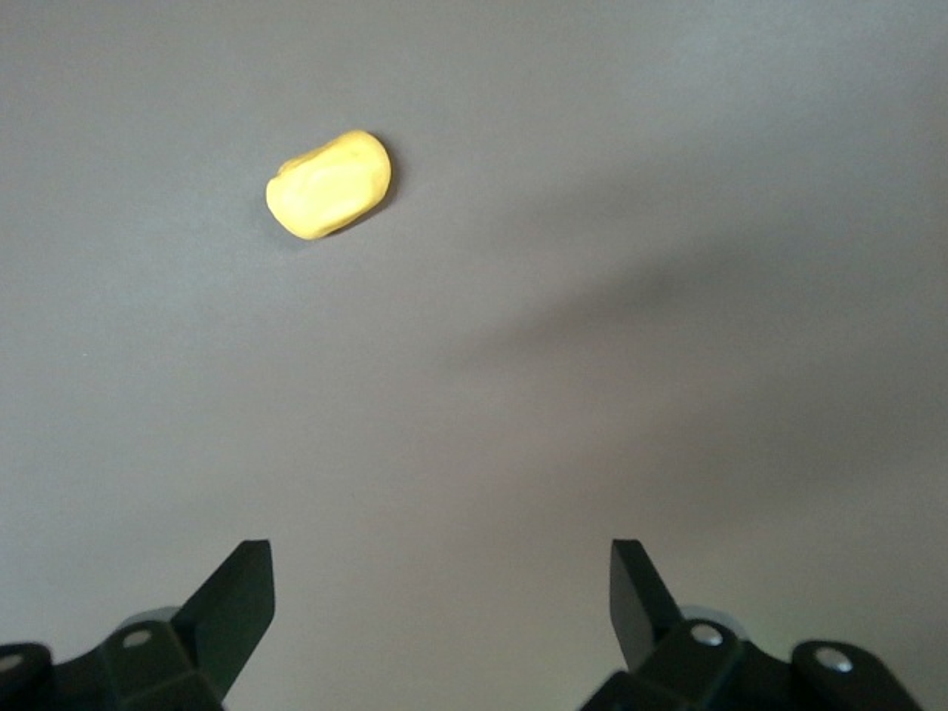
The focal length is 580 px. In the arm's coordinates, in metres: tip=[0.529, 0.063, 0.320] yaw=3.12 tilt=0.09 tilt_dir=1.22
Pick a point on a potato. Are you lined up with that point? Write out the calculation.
Potato: at (329, 181)
Where the gripper would land: (477, 370)
Offset right in the picture ≈ -0.100 m
Offset up in the picture ≈ 0.147 m
Picture right, in the arm's axes = (cos(yaw), sin(yaw)) = (cos(3.12), sin(3.12)) = (-1.000, 0.022)
Picture up, in the arm's axes = (-sin(yaw), cos(yaw)) = (-0.022, -1.000)
Move = offset right × picture right + offset up × picture up = -0.100 × (-1.000, 0.022) + 0.147 × (-0.022, -1.000) = (0.097, -0.149) m
Goal = tip + move = (0.529, 0.063) + (0.097, -0.149) = (0.626, -0.086) m
Length of the move = √(0.097² + (-0.149)²) = 0.178 m
Lined up (within 0.02 m)? 0.178 ≥ 0.02, so no
